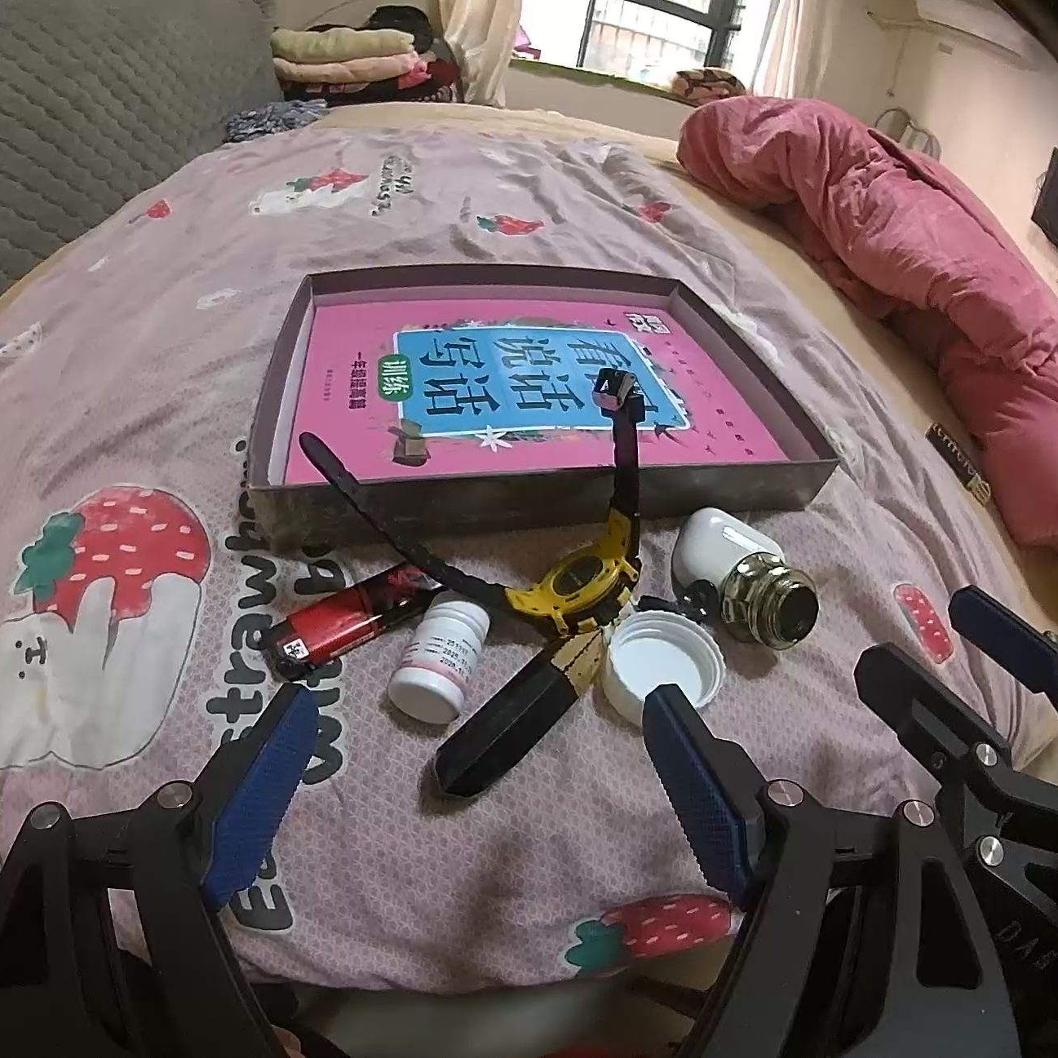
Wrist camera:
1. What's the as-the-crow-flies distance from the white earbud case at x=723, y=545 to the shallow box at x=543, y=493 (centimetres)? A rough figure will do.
My estimate is 9 cm.
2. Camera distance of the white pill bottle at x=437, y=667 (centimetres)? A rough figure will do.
The camera is 17 cm from the white pill bottle at x=437, y=667.
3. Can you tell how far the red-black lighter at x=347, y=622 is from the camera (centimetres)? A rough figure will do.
19 cm.
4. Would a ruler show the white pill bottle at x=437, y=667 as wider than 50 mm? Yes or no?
No
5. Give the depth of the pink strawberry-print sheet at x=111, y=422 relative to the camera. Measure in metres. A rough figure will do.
Maybe 0.24 m.
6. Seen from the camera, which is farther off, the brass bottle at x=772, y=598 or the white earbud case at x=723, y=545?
The white earbud case is further.
